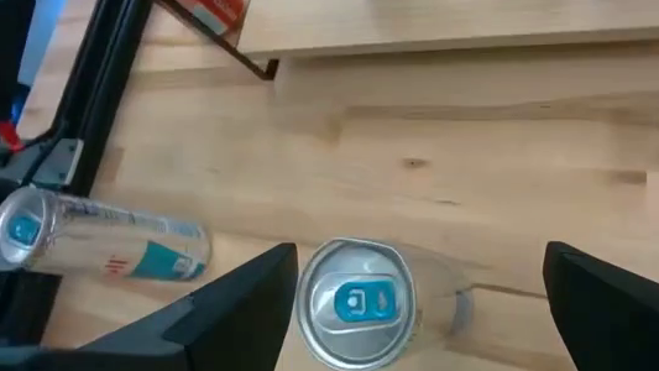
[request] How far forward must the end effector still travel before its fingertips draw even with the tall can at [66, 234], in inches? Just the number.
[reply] 5.0
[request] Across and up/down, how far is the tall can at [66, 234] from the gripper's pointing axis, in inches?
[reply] 8.3 left, 2.1 down
